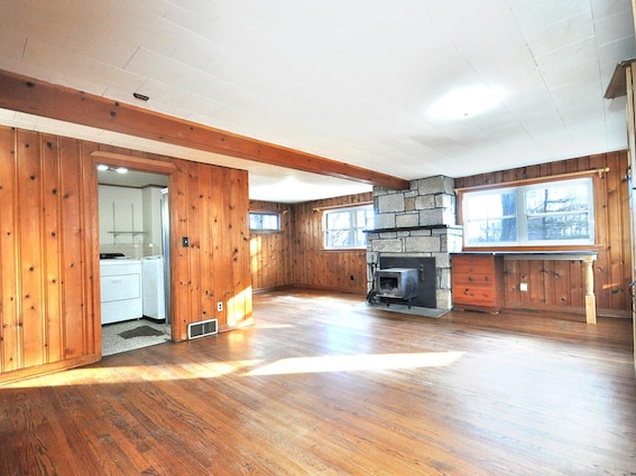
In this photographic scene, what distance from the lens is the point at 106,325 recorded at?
15.1 feet

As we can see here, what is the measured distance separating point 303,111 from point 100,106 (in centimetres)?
144

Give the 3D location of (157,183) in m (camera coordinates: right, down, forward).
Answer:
(-2.64, -0.90, 5.28)

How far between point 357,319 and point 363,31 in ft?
12.7

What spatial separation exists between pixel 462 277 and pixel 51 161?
5437 millimetres

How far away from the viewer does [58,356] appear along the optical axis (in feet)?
9.74

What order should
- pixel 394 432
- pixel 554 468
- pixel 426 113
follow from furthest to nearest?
pixel 426 113
pixel 394 432
pixel 554 468

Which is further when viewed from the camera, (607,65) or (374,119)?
(374,119)

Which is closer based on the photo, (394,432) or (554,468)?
(554,468)

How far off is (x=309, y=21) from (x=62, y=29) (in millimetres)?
1187

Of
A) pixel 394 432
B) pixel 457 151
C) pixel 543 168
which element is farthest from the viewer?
pixel 543 168

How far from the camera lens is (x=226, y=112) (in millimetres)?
2558

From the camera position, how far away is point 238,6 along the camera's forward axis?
1.44 m

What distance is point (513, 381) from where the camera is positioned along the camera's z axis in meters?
2.59

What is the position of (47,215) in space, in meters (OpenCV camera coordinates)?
(-2.50, -0.21, 2.95)

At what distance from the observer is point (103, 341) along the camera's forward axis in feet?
12.7

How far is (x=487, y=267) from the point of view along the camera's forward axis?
4.97 m

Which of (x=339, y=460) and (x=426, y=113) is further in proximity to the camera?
(x=426, y=113)

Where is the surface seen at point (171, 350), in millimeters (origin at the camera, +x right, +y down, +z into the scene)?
(-1611, 1229, 3523)

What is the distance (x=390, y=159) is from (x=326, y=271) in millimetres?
4362

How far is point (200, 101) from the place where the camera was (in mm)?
2349

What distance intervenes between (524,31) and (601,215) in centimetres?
403

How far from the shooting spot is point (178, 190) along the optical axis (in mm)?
3890
